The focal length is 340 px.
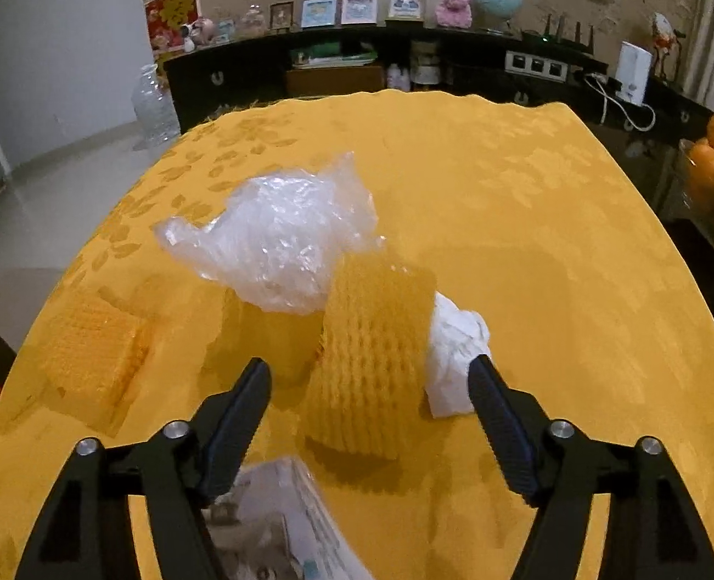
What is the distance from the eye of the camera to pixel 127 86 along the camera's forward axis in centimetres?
139.6

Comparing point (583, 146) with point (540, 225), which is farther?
point (583, 146)

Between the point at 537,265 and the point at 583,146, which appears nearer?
the point at 537,265

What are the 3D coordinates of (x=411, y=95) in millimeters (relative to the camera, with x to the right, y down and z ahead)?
(76, -277, 423)

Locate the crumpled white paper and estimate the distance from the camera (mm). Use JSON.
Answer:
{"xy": [453, 350], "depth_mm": 137}

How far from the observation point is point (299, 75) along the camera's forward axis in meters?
1.05

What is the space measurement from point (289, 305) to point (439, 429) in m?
0.09

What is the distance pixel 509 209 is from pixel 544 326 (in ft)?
0.35

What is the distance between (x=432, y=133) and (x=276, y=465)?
336 millimetres

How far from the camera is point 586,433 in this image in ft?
0.39

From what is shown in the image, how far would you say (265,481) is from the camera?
11.5 centimetres

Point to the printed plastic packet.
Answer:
(291, 537)

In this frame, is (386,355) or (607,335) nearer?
(386,355)

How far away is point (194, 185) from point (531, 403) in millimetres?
310

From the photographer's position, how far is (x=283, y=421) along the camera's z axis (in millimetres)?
139

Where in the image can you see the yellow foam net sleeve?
(373, 350)

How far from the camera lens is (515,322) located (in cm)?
16.6

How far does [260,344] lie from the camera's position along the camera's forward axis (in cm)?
16.6

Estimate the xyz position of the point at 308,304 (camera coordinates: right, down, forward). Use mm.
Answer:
(-21, 6, 148)

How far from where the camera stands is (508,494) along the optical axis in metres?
0.11
